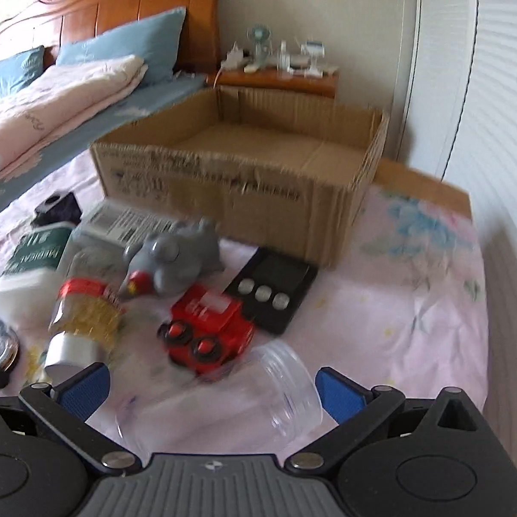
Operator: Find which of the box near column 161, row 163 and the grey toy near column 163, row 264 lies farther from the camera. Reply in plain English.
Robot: The box, it's more distant.
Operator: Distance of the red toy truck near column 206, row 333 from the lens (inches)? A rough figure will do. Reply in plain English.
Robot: Looks like 7 inches.
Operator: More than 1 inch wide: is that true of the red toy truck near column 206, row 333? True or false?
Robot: True
